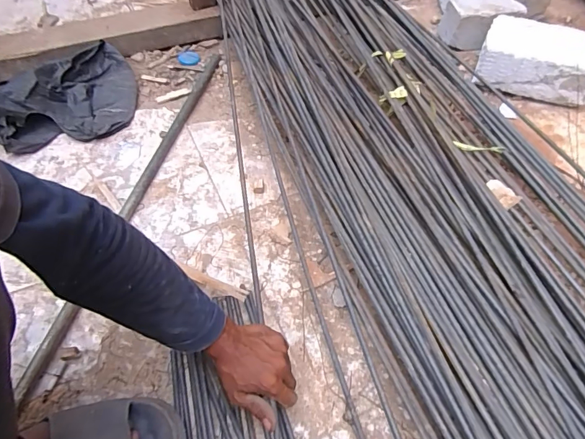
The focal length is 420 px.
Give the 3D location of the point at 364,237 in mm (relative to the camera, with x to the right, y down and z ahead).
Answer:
(111, 27, 642)

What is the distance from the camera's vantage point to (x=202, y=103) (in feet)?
3.30

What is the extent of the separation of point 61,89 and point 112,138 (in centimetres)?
17.3

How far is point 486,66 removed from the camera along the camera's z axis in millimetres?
947

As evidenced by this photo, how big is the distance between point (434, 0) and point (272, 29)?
664 millimetres

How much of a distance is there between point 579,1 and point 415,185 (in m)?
1.12

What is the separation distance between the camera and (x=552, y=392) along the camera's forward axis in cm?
49.3

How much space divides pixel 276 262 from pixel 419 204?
0.851ft

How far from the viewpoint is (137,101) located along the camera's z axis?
3.345 ft

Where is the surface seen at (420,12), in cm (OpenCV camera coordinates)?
(39.9, -64.3, 128.7)

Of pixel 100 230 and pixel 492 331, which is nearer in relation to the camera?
pixel 100 230

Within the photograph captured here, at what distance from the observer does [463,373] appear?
52.0 centimetres

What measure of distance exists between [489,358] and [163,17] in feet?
3.68

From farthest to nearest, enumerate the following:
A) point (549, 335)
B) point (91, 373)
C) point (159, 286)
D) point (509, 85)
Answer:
point (509, 85) > point (91, 373) > point (549, 335) > point (159, 286)

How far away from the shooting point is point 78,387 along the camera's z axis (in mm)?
594

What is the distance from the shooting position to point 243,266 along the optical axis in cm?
71.7

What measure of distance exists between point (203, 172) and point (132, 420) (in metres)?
0.48

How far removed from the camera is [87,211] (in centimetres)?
40.0

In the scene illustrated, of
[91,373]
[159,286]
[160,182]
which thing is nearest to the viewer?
[159,286]

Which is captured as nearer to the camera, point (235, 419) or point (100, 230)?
point (100, 230)

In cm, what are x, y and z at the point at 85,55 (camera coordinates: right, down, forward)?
(-49.1, -39.0, 99.9)

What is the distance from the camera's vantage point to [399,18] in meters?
1.09

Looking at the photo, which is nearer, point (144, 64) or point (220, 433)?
point (220, 433)
